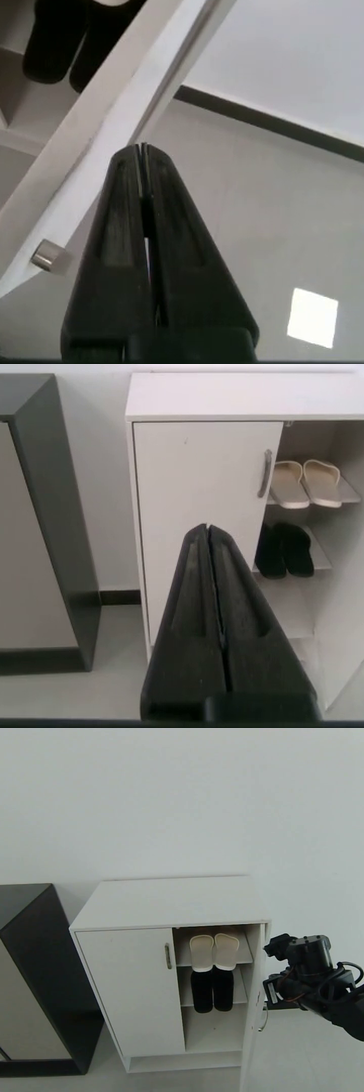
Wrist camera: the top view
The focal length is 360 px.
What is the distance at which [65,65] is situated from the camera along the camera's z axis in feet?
1.852

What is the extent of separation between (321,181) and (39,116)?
0.795m

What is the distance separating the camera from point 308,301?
1.033 m

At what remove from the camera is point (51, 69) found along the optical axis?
55.6cm

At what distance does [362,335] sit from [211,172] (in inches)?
23.39

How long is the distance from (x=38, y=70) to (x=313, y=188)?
0.822 meters

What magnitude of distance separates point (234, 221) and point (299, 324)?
322mm

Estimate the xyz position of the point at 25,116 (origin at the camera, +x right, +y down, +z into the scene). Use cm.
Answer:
(-36.2, -15.2, 76.3)

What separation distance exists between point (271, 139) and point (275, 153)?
4.2 cm

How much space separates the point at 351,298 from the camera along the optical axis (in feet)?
3.489

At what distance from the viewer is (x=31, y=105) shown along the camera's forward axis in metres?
0.771

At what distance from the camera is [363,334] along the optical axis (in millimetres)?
1058

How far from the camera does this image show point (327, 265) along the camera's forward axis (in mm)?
1057

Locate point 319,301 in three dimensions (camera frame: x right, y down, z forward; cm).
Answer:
(36.3, 32.3, 104.1)

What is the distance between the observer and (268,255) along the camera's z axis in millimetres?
1014

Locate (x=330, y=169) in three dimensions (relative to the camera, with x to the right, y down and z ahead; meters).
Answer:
(0.409, -0.036, 1.097)

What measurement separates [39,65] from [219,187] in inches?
23.61

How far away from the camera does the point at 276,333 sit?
99.4cm
